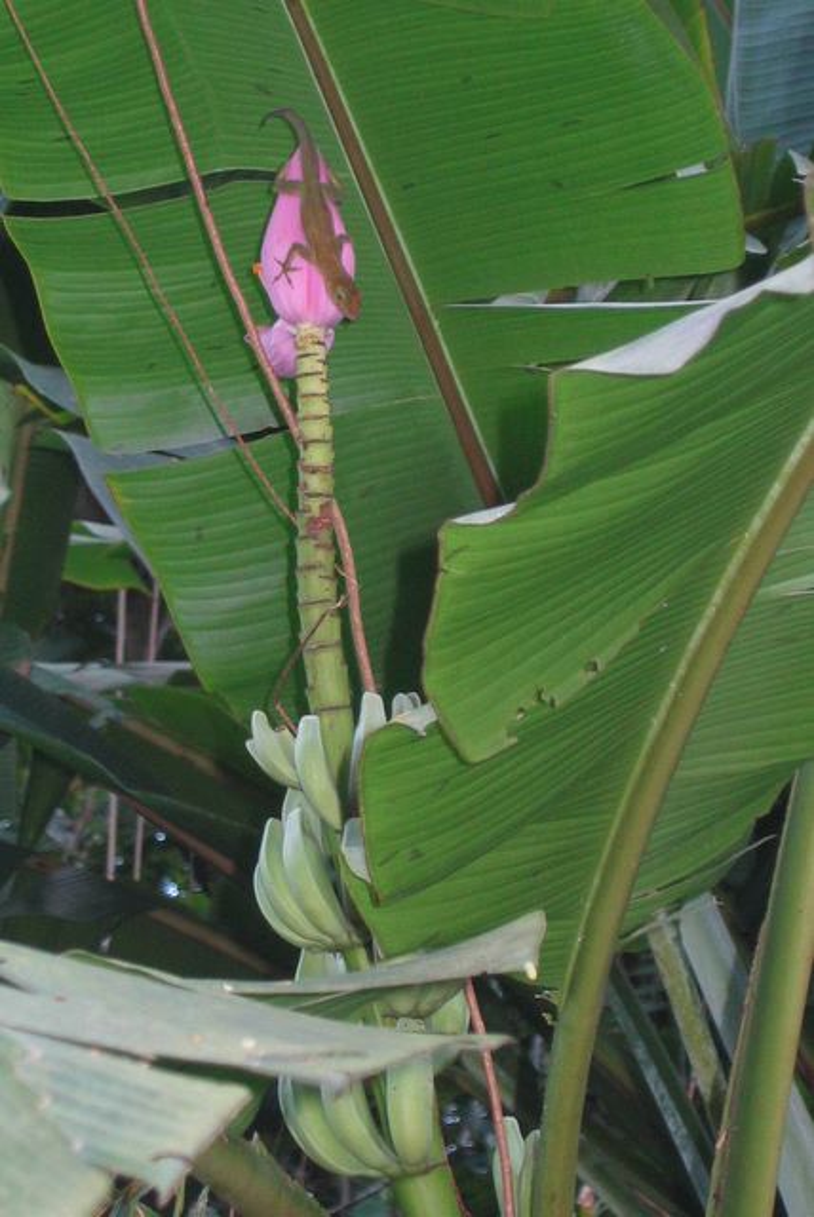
**Question:** Figure out the length of the purple-pink flower bud at x=295, y=257.
**Answer:** 11.3 cm

**Question:** Between the flower stem at x=320, y=550 and the green banana at x=314, y=883, which object is physically bigger?
**Answer:** the flower stem

**Question:** 1 cm of clearance, enough for the green banana at x=314, y=883?
**Answer:** no

**Question:** The lizard at x=318, y=221 width?
**Answer:** 1.5 cm

**Question:** Please work out how wide the purple-pink flower bud at x=295, y=257 is.
**Answer:** 4.7 cm

**Question:** I'd like to know the width of the flower stem at x=320, y=550.
**Answer:** 1.9 cm

